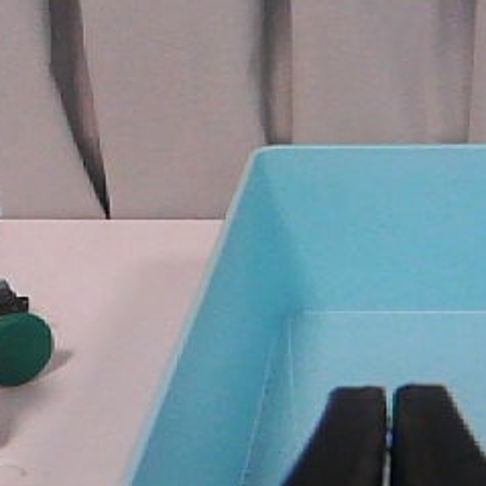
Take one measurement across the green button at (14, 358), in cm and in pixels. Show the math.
True span ≈ 3.6 cm
Endpoints: (14, 314), (14, 383)
Apparent span = 383 - 314 = 69 px
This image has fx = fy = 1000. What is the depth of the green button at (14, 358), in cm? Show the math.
Distance = focal length * true span / apparent span = 1000 * 3.6 / 69 = 52.2 cm
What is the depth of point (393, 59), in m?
0.631
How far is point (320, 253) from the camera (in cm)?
55.5
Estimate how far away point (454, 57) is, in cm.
64.7
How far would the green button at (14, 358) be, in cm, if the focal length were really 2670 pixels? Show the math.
Distance = focal length * true span / apparent span = 2670 * 3.6 / 69 = 139.3 cm
